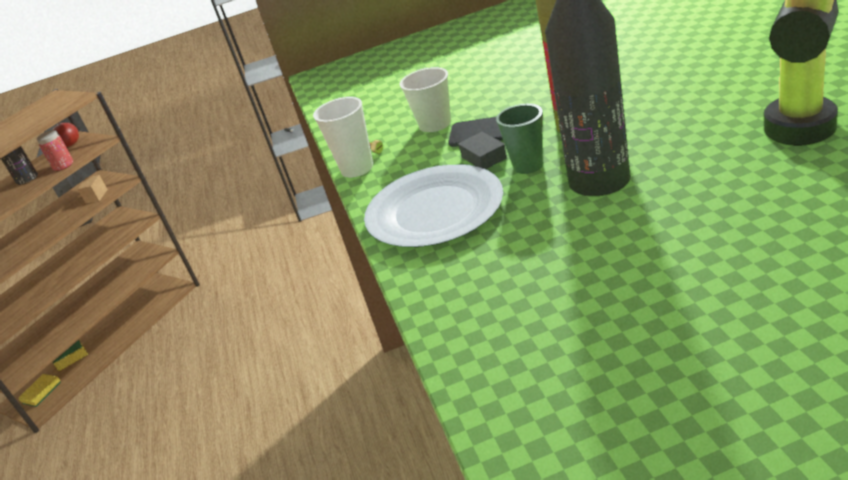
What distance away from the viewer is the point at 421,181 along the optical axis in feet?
3.97

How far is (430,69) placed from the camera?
4.471 ft

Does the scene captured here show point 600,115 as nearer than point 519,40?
Yes

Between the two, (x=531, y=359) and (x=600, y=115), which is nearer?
(x=531, y=359)

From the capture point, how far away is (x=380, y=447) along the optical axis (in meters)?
1.94

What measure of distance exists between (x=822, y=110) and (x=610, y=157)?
0.30 m

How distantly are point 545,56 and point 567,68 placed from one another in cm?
21.2

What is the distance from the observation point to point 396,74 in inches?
63.18

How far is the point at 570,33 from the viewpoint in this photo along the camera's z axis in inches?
37.66

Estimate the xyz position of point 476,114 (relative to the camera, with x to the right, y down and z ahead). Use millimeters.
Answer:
(92, -221, 1374)

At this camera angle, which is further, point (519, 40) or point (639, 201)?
point (519, 40)

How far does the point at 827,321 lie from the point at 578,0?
0.46 m

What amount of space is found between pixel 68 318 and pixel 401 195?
1694mm

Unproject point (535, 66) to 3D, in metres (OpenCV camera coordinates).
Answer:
(0.211, -0.328, 1.477)

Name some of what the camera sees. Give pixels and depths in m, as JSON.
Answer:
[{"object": "block", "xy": [482, 150], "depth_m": 1.211}, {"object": "cup", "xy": [428, 99], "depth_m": 1.314}]

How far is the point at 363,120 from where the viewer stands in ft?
4.13

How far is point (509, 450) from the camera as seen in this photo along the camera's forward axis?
0.77 meters

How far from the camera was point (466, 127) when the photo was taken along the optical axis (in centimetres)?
132.5
